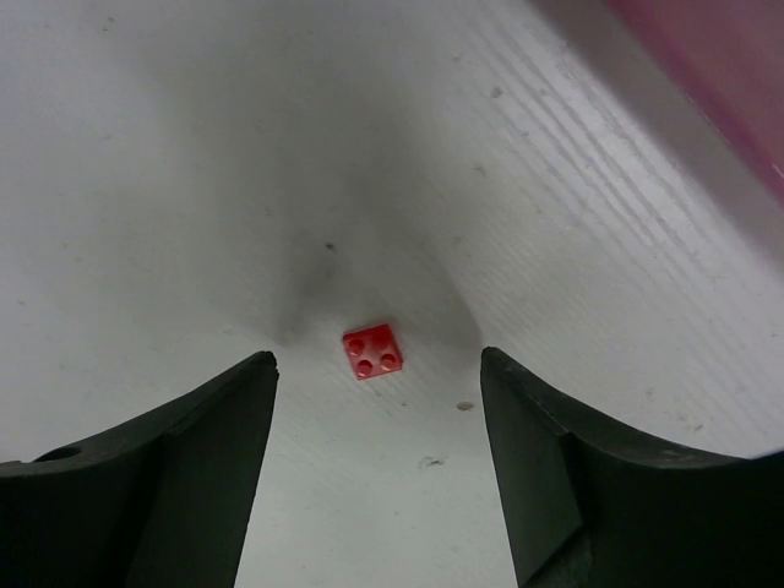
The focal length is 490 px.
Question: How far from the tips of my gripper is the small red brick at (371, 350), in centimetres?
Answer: Estimated at 0.7 cm.

